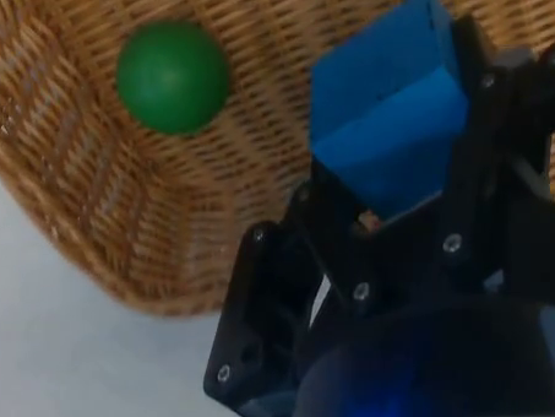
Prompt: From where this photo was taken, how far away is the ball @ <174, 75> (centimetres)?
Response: I'd estimate 27.9 centimetres.

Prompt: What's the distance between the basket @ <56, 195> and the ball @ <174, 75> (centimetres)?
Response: About 7.4 centimetres, straight-line.

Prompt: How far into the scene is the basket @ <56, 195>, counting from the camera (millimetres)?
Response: Depth: 310 millimetres.

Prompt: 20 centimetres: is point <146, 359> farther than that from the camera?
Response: yes

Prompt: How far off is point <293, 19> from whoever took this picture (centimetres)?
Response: About 30.5 centimetres.

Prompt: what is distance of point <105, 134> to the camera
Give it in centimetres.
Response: Depth: 33.3 centimetres.

